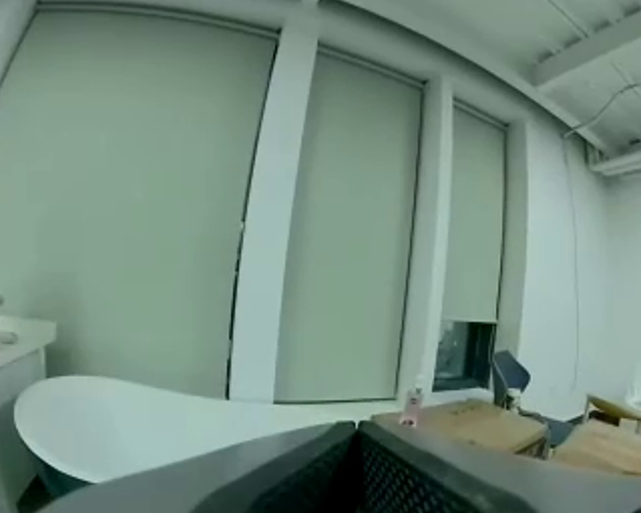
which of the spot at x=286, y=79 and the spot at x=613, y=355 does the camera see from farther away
The spot at x=613, y=355.
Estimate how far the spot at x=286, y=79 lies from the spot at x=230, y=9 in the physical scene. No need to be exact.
0.7 metres.
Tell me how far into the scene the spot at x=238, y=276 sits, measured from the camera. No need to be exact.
1.5 metres.
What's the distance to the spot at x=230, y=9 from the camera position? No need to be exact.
1.6 metres.
